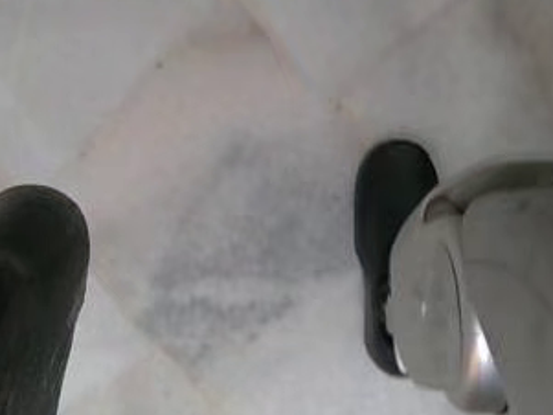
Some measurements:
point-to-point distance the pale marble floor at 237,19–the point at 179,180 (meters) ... 0.137
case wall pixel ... not in the image
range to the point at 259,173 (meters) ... 0.598
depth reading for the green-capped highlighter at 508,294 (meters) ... green-capped highlighter not found
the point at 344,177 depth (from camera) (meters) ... 0.597
